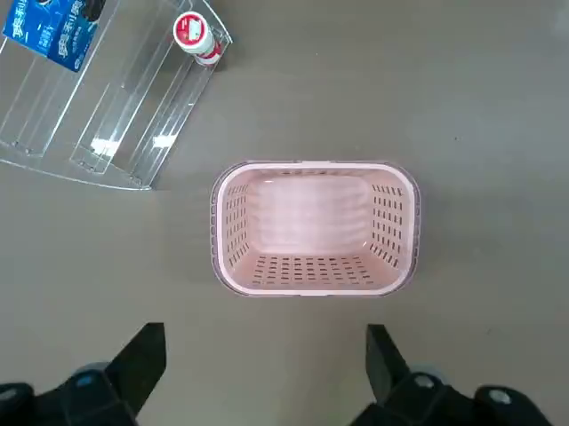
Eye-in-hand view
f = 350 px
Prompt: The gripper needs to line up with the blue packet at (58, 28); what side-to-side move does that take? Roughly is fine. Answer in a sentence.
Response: Seen from the wrist camera, the blue packet at (58, 28) is offset from the fingertips by 25 centimetres to the left.

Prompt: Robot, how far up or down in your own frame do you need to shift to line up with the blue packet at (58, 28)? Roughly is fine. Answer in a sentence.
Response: In gripper coordinates, the vertical delta from the gripper's pointing axis to the blue packet at (58, 28) is 23 centimetres up.

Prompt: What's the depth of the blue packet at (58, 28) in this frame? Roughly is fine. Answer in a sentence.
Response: The z-distance from the camera to the blue packet at (58, 28) is 38 centimetres.

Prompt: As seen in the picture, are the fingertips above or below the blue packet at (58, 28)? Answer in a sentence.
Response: In the picture, the fingertips are below the blue packet at (58, 28).

